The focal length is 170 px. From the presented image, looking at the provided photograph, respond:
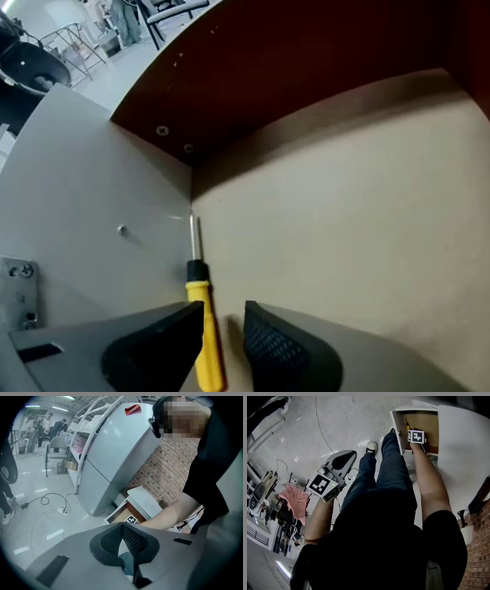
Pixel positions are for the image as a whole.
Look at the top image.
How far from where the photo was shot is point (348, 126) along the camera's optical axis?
98 mm

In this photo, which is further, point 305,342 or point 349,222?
point 349,222

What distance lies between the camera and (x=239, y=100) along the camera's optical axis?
0.12 meters

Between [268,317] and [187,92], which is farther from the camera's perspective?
[187,92]

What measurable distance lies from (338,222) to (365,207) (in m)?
0.02

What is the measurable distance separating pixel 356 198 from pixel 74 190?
0.17 meters

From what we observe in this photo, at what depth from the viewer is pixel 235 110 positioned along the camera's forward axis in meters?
0.12

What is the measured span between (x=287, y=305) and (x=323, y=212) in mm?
65

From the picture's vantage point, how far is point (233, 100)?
0.12 m

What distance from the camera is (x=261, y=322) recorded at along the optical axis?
0.07 m

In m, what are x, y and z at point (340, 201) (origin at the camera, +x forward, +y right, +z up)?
(0.086, 0.052, -0.002)

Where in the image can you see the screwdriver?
(208, 342)

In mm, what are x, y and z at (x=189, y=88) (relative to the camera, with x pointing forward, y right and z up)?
(106, -37, 76)

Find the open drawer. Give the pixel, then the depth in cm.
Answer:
(374,217), 7.3 cm

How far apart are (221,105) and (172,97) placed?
37 mm

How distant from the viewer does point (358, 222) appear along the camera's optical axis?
0.08m

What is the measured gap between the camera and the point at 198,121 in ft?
0.43

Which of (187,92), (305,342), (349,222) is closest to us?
(305,342)

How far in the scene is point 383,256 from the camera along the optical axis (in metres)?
0.07
